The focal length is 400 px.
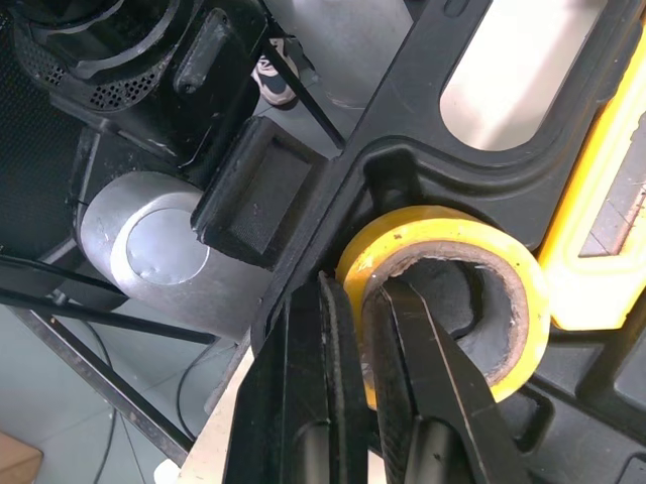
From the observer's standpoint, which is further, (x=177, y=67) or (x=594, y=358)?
(x=177, y=67)

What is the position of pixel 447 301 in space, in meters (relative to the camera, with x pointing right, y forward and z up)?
(0.033, 0.101, -0.015)

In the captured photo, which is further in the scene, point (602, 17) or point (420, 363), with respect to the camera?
point (602, 17)

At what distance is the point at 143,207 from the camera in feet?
0.794

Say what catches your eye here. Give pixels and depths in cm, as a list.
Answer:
- tape roll (453, 223): 8.6 cm

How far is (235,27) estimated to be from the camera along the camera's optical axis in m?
0.218

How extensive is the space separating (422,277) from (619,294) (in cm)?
5.0

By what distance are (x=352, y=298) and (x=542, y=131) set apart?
0.064 m

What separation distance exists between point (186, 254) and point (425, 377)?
21.9 cm

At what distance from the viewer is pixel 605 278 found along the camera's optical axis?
9.8 cm

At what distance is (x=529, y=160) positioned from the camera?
0.317ft

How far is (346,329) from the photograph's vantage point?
0.234 feet

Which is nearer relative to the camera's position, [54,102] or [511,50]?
[511,50]

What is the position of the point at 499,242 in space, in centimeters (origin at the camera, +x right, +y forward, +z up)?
(3.9, 8.5, 0.0)

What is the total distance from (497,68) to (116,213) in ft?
0.732

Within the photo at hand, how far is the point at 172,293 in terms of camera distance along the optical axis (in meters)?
0.260

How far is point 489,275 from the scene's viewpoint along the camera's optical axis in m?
0.094

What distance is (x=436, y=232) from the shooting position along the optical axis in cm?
8.7
